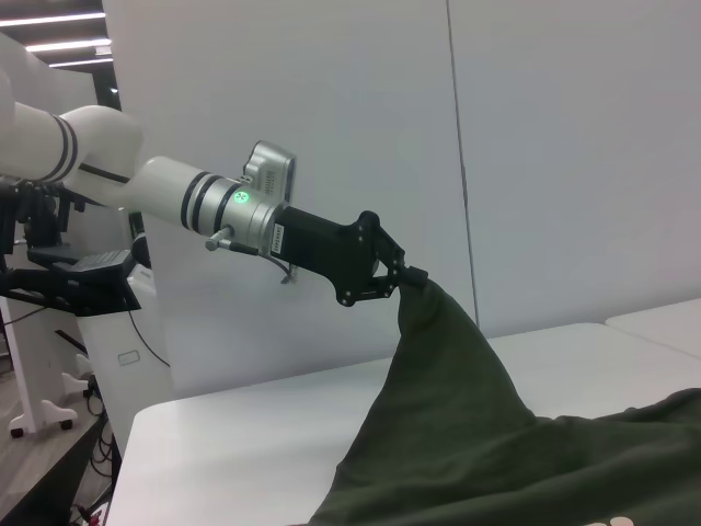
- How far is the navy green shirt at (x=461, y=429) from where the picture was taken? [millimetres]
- 556 mm
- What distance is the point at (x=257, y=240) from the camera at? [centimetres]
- 60.2 cm
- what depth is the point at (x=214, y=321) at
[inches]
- 33.1 in
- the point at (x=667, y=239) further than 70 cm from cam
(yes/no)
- yes
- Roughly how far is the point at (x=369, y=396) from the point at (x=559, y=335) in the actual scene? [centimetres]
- 28.9 cm
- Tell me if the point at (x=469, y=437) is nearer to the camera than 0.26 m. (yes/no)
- no
